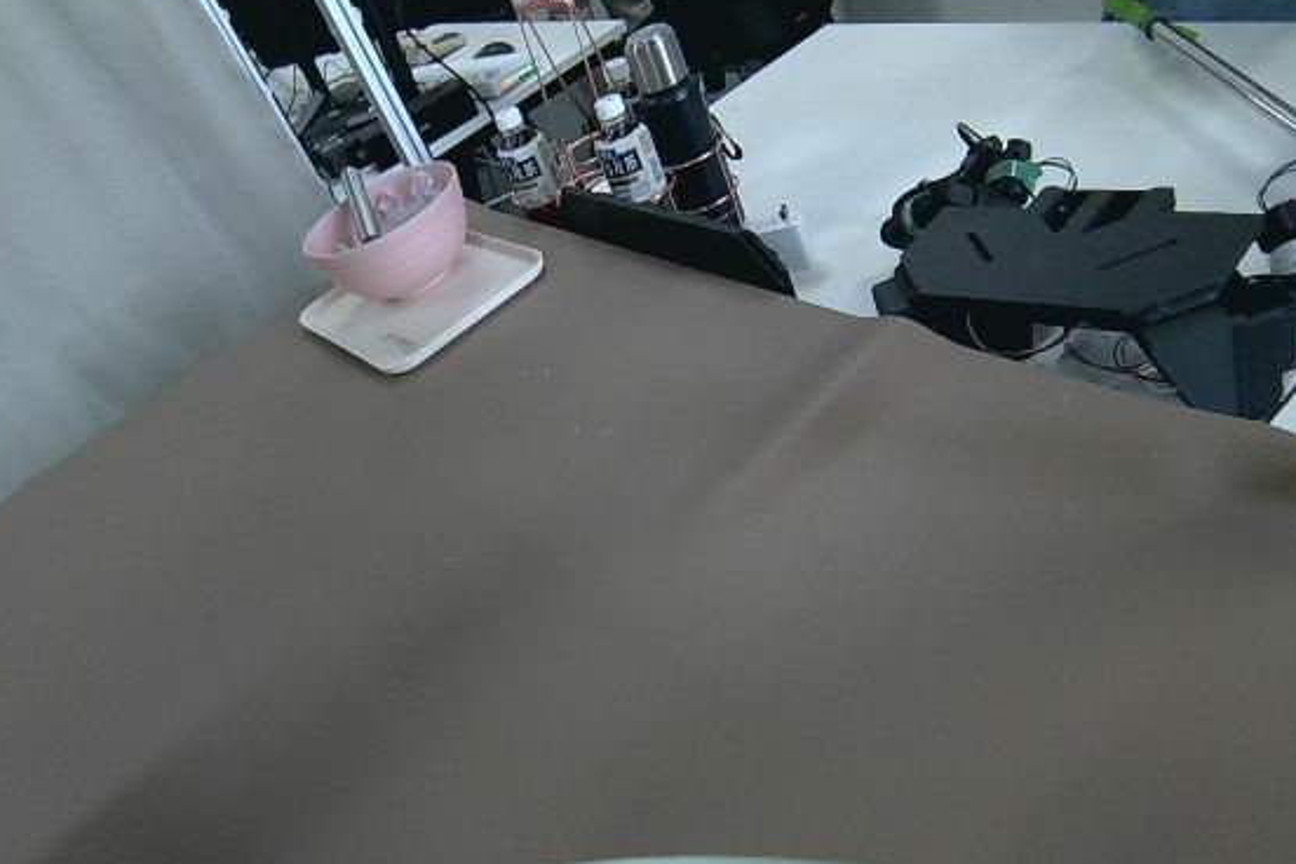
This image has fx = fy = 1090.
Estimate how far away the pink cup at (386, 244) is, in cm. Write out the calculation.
Real span ≈ 16.9 cm
Endpoints: (334, 278), (461, 197)
Apparent span = √((461 - 334)² + (278 - 197)²) = 151 px
Depth = focal length × real span / apparent span = 1090 × 16.9 / 151 = 122.0 cm
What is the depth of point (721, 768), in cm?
59.4
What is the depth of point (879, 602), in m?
0.640
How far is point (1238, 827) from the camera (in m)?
0.464
